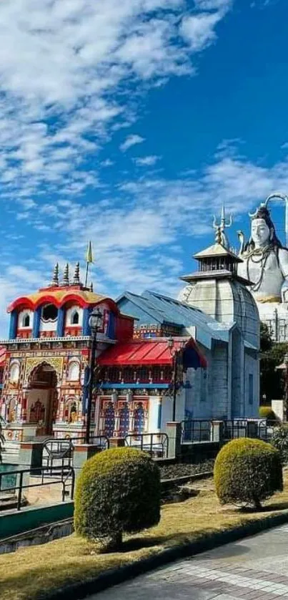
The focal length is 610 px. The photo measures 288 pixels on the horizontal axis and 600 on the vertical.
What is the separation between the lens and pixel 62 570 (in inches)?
276

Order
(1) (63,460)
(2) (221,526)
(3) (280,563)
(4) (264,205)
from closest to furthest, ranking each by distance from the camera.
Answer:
(3) (280,563)
(2) (221,526)
(1) (63,460)
(4) (264,205)

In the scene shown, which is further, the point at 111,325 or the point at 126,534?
the point at 111,325

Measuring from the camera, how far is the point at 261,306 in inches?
2781

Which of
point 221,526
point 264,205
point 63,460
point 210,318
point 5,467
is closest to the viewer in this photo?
point 221,526

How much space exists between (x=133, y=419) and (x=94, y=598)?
65.3 feet

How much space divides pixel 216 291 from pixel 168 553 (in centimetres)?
2954

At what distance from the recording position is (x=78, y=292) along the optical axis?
2741 cm

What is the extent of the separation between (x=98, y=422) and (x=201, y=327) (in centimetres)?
791

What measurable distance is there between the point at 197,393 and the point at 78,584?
2423cm

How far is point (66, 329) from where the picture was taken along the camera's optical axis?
90.7ft

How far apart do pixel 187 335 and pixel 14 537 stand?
63.9 feet

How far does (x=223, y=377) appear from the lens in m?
32.0

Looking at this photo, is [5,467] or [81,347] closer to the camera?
[5,467]

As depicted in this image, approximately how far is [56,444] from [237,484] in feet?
46.3

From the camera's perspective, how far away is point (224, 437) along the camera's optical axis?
81.8 feet

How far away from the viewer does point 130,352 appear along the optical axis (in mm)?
26625

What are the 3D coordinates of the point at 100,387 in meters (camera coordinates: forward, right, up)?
(27.06, -1.93, -3.88)

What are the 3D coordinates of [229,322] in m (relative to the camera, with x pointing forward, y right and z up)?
(34.59, 4.81, -1.27)

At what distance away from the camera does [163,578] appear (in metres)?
7.11

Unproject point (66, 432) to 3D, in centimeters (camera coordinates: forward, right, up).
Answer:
(2659, -336, -577)

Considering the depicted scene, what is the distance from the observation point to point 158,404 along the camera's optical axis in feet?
84.2

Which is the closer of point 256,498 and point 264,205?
point 256,498
